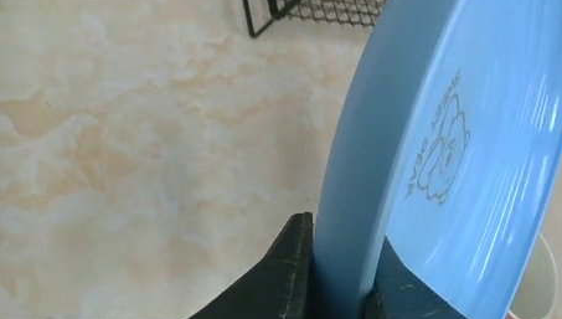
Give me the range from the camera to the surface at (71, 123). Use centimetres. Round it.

Close to 36 centimetres.

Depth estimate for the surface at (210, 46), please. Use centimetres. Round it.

Roughly 43 centimetres.

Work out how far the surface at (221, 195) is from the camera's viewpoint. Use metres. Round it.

About 0.40 metres.

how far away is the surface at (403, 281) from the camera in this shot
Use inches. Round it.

Roughly 4 inches.

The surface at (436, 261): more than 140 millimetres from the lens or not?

Yep.

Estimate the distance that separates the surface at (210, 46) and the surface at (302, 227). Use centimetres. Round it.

About 32 centimetres.

